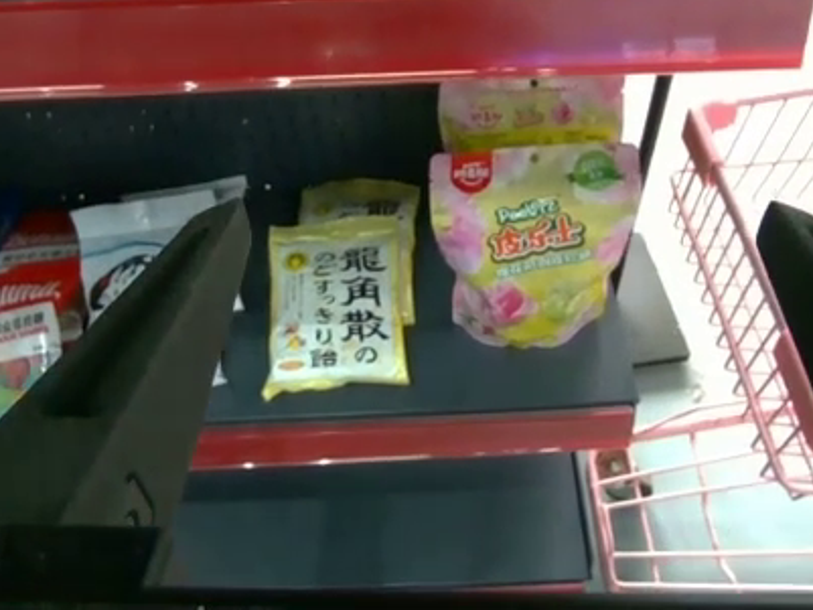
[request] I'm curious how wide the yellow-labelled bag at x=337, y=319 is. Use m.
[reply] 0.123 m.
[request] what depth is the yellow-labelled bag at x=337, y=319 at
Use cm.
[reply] 64.0 cm.
